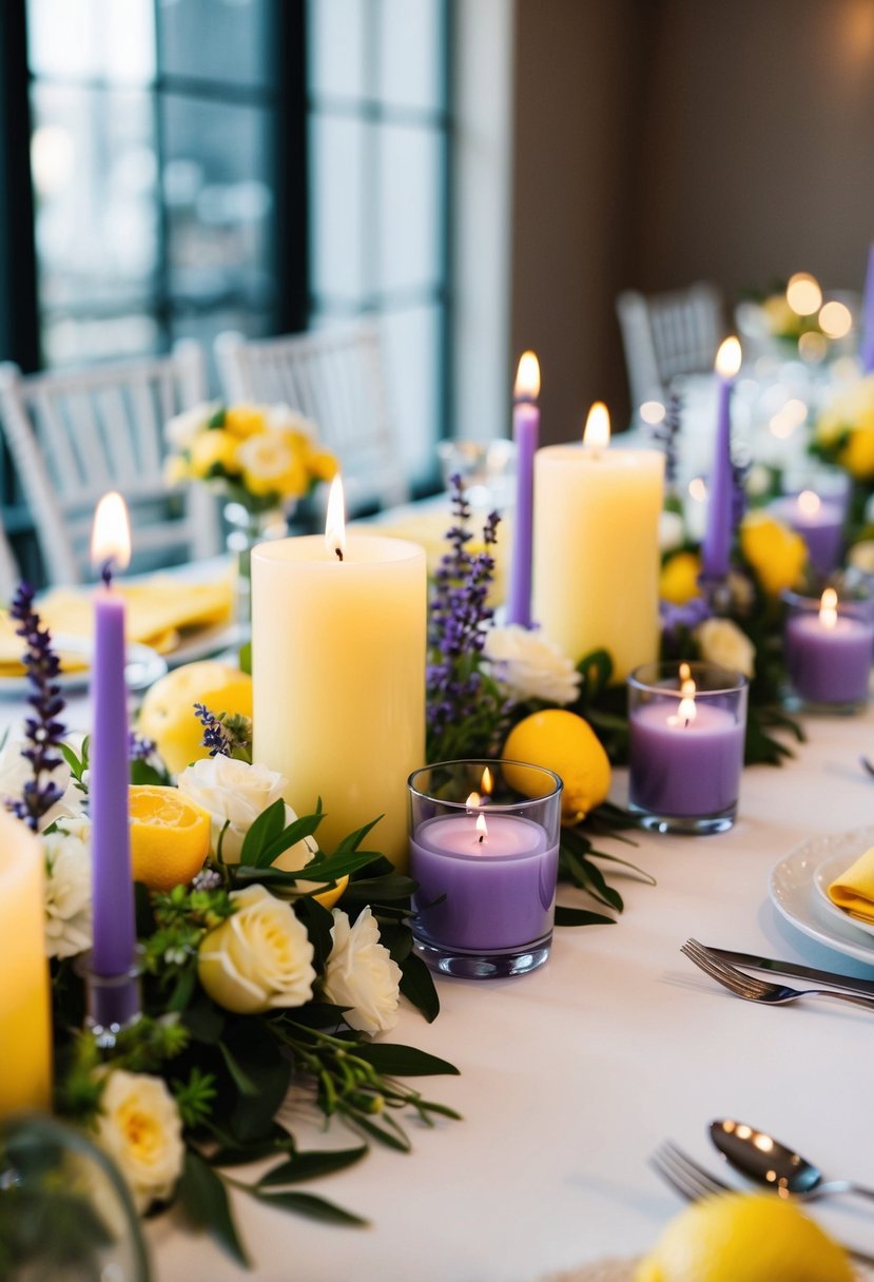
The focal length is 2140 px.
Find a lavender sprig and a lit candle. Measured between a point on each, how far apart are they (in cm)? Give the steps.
Lavender sprig: at (460, 640), depth ≈ 118.3 cm
Lit candle: at (112, 752), depth ≈ 82.7 cm
Gap across the image ≈ 14.5 cm
Depth gap = 118.3 - 82.7 = 35.6 cm
Total distance = √(gap across the image² + depth gap²) = √(14.5² + 35.6²) = 38.4 cm
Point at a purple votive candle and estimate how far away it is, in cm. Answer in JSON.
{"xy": [483, 881], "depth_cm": 99.7}
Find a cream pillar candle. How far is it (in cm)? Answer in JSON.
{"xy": [343, 678], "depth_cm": 104.5}
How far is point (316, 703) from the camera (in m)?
1.05
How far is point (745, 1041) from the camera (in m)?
0.97
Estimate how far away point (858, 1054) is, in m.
0.96
